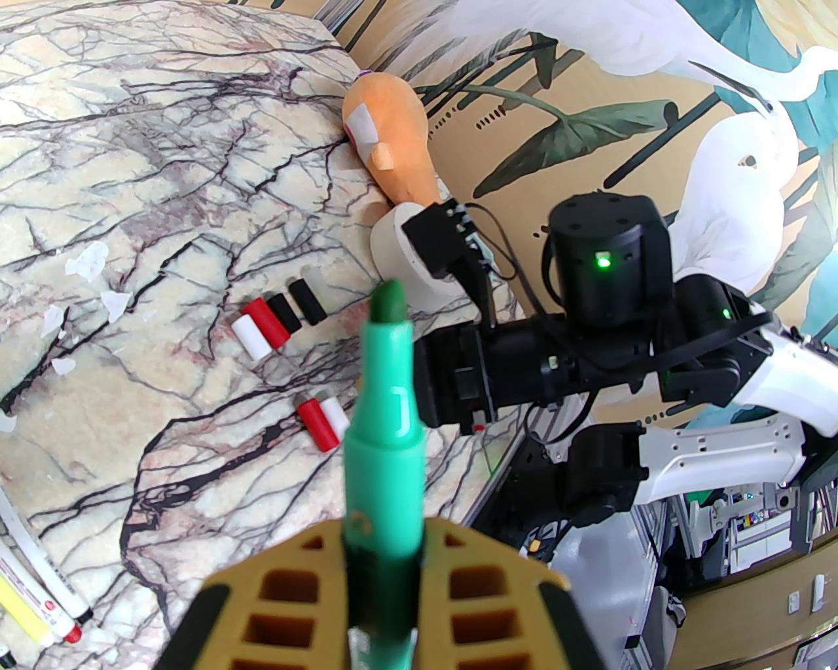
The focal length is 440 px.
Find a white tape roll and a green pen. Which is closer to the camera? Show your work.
White tape roll: at (394, 256), depth ~ 42.0 cm
Green pen: at (385, 436), depth ~ 6.9 cm
Depths: 6.9 < 42.0
Closer to the camera: green pen
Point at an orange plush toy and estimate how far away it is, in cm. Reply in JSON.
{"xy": [385, 122], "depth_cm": 44.6}
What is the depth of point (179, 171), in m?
0.314
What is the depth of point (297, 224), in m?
0.383
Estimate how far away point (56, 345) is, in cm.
20.3
